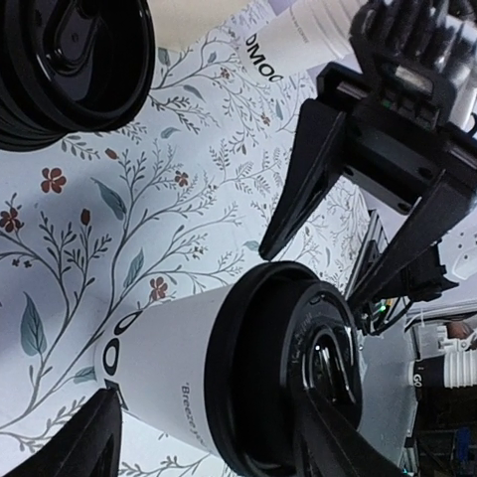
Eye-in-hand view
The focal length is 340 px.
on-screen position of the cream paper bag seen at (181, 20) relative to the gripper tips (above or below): Above.
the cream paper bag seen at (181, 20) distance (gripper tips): 10.6 in.
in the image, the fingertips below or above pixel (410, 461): Above.
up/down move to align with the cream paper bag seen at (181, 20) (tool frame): 5.6 in up.
